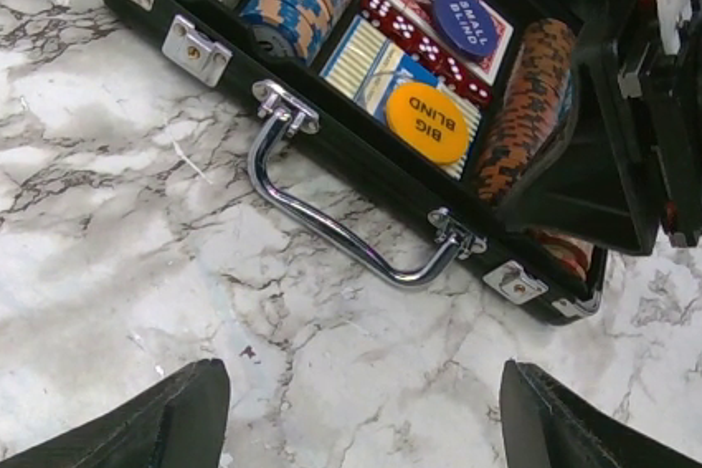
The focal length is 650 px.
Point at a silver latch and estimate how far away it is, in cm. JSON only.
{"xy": [205, 57], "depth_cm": 28.5}
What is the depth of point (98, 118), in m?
0.280
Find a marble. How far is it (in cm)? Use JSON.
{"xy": [50, 258], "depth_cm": 24.9}
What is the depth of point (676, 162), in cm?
22.8
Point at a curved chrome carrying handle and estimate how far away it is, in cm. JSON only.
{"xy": [284, 114], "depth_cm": 29.5}
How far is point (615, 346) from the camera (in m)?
0.417
